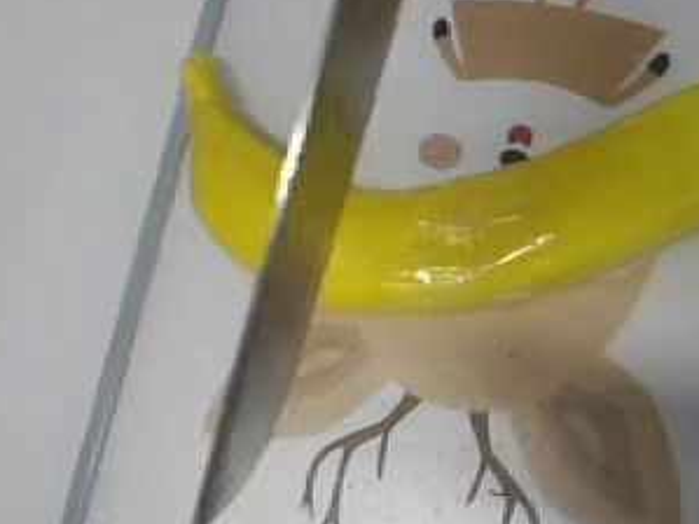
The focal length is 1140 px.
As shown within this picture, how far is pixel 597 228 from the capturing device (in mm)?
296

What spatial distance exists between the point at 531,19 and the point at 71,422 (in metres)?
0.190

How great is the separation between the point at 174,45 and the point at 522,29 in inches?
4.46

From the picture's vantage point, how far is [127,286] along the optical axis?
36.6cm

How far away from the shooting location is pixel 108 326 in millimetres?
369

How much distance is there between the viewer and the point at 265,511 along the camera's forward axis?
1.119ft

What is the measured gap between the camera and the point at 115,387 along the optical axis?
36.2 centimetres

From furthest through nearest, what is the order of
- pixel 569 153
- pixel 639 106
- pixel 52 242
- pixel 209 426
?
1. pixel 52 242
2. pixel 209 426
3. pixel 639 106
4. pixel 569 153

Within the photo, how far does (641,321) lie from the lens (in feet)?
1.047

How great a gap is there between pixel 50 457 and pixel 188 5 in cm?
15.4

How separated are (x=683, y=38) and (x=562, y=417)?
110 mm

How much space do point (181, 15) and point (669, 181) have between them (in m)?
0.170

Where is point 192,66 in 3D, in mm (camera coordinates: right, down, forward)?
(-48, -60, 355)

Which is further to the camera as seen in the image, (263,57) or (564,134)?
(263,57)

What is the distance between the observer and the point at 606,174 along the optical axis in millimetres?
294

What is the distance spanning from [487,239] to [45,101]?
0.564ft

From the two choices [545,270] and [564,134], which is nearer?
[545,270]

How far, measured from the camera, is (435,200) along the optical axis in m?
0.306

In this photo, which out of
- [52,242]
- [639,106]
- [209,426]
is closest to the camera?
[639,106]

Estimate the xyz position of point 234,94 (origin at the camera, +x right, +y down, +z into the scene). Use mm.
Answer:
(-36, -53, 365)

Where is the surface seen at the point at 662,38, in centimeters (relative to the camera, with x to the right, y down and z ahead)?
(8.6, -6.2, 33.0)

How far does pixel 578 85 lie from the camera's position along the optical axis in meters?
0.334
